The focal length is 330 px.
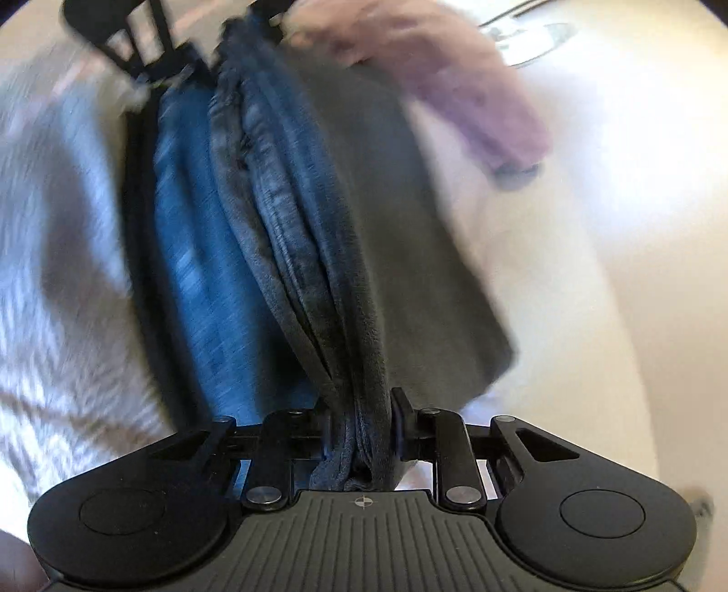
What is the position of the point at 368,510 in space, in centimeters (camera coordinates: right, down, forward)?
(0.2, 3.7, 5.5)

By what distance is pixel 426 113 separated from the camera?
586 millimetres

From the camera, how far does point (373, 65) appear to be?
1.788 ft

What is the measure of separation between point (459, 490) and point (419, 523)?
12 millimetres

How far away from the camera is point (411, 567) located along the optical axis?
42 millimetres

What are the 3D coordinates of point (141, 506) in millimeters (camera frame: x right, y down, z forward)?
(-40, 36, 45)

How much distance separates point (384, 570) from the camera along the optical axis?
42mm

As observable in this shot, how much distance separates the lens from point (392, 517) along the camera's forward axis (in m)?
0.053

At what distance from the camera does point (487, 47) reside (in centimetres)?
53.1

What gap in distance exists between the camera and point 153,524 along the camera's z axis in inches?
1.68

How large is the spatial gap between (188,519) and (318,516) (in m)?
0.024

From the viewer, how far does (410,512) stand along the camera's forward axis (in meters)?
0.054

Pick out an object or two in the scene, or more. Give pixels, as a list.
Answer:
- dark jeans [314,255]
- blue jeans [200,255]
